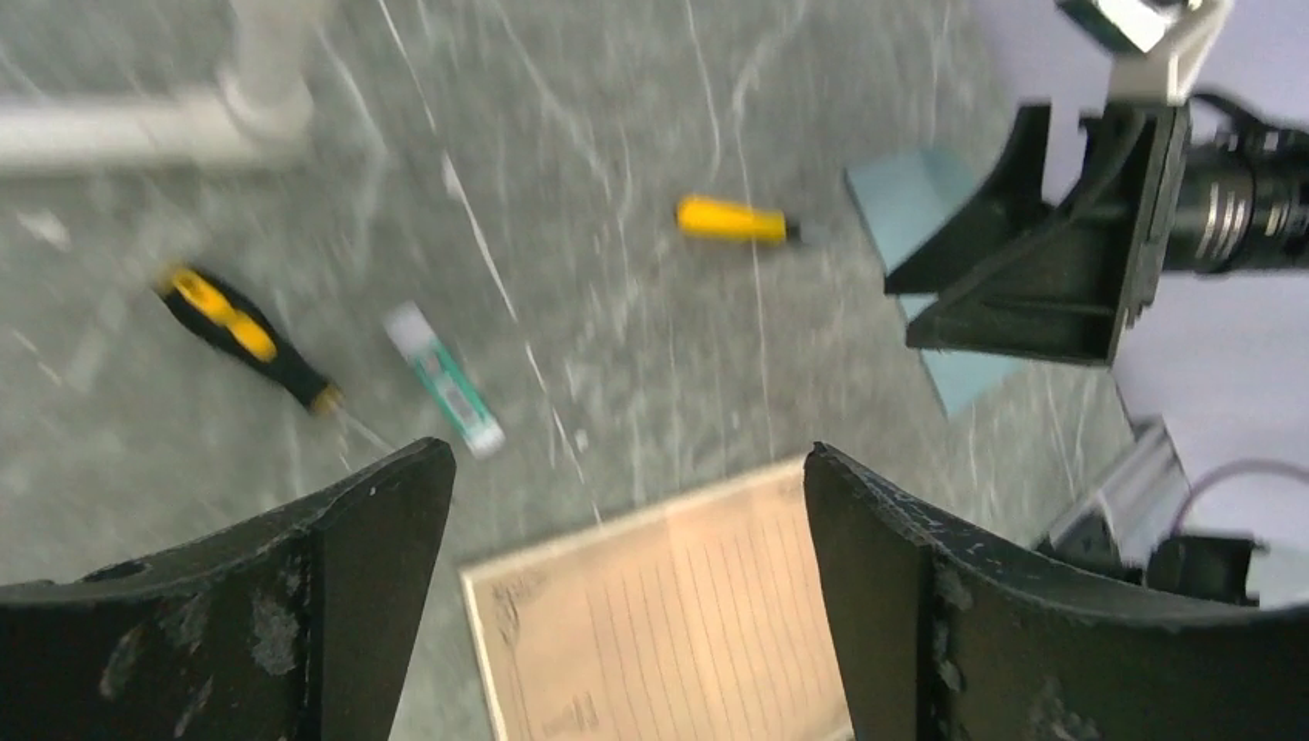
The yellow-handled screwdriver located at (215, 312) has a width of 0.02m.
